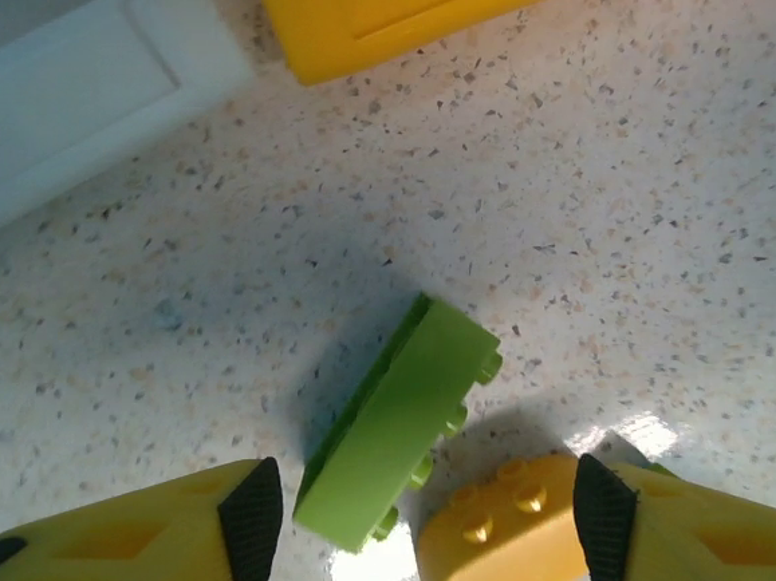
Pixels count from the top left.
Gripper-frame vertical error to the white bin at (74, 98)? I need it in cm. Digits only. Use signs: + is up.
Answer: 6.1
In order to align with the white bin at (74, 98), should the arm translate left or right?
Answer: left
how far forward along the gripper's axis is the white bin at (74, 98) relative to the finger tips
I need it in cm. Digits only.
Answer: 4.4
